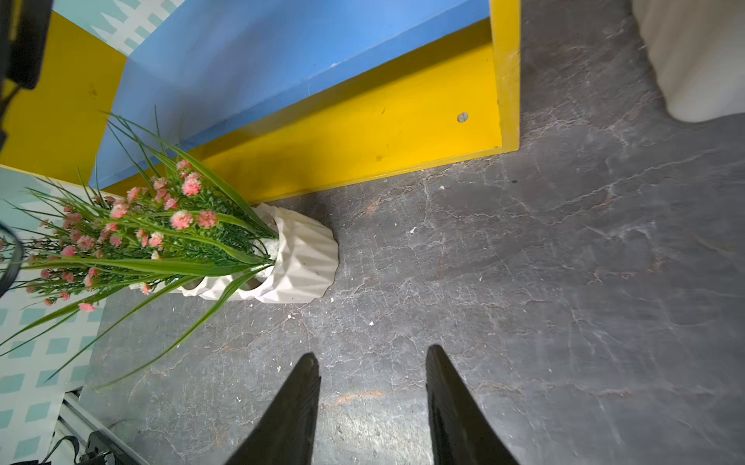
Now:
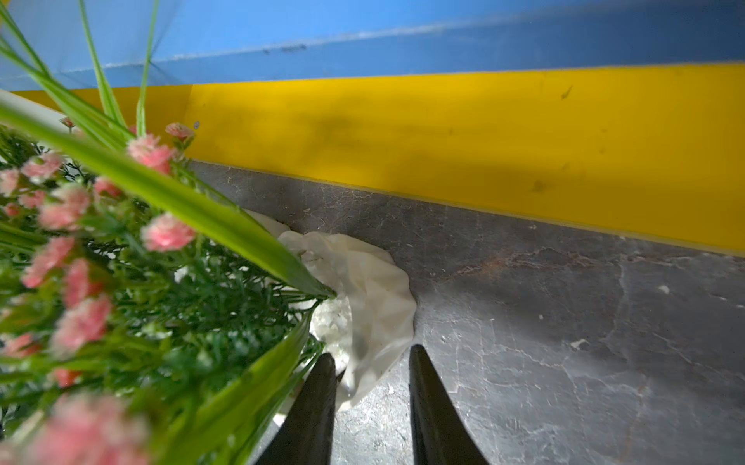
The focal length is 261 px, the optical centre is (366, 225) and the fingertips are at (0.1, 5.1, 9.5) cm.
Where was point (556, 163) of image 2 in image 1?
[383, 144]
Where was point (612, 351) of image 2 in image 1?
[427, 227]
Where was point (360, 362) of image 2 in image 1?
[303, 267]
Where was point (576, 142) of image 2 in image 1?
[390, 131]
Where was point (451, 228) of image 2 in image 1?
[349, 196]
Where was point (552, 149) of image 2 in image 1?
[381, 138]
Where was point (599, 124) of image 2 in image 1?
[398, 120]
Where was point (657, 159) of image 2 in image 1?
[423, 128]
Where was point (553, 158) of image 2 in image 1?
[383, 143]
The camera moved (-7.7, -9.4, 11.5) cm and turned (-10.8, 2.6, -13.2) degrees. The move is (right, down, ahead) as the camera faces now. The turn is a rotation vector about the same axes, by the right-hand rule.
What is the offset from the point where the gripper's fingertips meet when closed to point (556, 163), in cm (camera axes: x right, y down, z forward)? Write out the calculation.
Same point in image 1: (383, 144)
Lens distortion: small
Corrected for the turn = (383, 144) rotated by (10.8, -2.6, 13.2) degrees = (397, 92)
Shift in x = 397 - 556 = -159 px
Pixels from centre = 397 - 366 = 31 px
Depth = (focal length · move right - pixels from centre · move ahead) / shift = (261 · (-7.7) - 31 · 11.5) / (-159) = (-2009.7 - 356.5) / (-159) = -2366.2 / (-159) = 14.9 cm
Right of the camera ≈ 10.9 cm
Down from the camera ≈ -3.3 cm
From the fingertips = (right, down, depth) - fingertips = (10.9, -3.3, 14.9) - (0.1, 5.1, 9.5) = (10.8, -8.4, 5.4) cm
If I closed now, would that point be between the fingertips? no
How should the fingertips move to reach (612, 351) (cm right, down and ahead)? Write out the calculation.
Same point in image 1: (427, 227)
Lens distortion: small
Corrected for the turn = (427, 227) rotated by (10.8, -2.6, 13.2) degrees = (419, 191)
Shift in x = 419 - 612 = -193 px
Pixels from centre = 419 - 366 = 53 px
Depth = (focal length · move right - pixels from centre · move ahead) / shift = (261 · (-7.7) - 53 · 11.5) / (-193) = (-2009.7 - 609.5) / (-193) = -2619.2 / (-193) = 13.6 cm
Right of the camera ≈ 12.9 cm
Down from the camera ≈ 6.2 cm
From the fingertips = (right, down, depth) - fingertips = (12.9, 6.2, 13.6) - (0.1, 5.1, 9.5) = (12.8, 1.1, 4.1) cm
If I closed now, would that point be between the fingertips? no
